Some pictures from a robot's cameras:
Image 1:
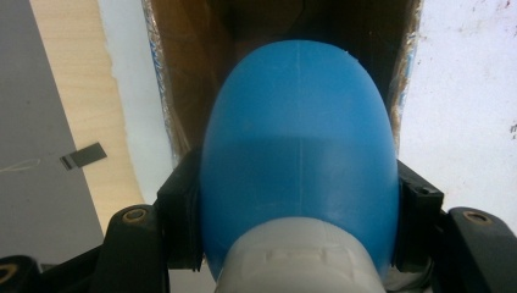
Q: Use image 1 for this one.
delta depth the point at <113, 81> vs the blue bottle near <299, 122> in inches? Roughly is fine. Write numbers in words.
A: nine inches
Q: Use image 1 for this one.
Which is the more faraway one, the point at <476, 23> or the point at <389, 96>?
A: the point at <476, 23>
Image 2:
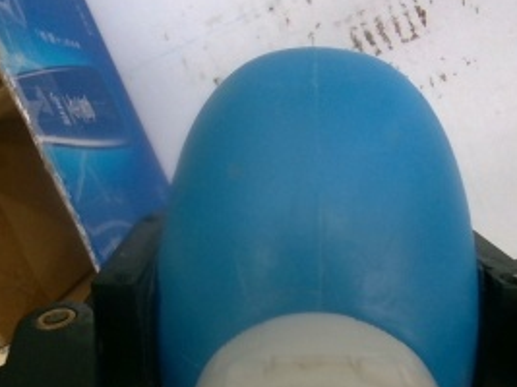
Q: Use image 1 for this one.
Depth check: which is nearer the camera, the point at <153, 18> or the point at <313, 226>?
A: the point at <313, 226>
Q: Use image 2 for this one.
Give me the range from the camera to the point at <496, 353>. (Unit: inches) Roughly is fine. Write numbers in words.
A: three inches
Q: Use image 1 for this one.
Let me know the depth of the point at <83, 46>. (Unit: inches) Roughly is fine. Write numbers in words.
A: eleven inches
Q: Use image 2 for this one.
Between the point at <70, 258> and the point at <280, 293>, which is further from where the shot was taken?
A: the point at <70, 258>
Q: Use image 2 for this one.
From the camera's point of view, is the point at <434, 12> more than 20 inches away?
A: no
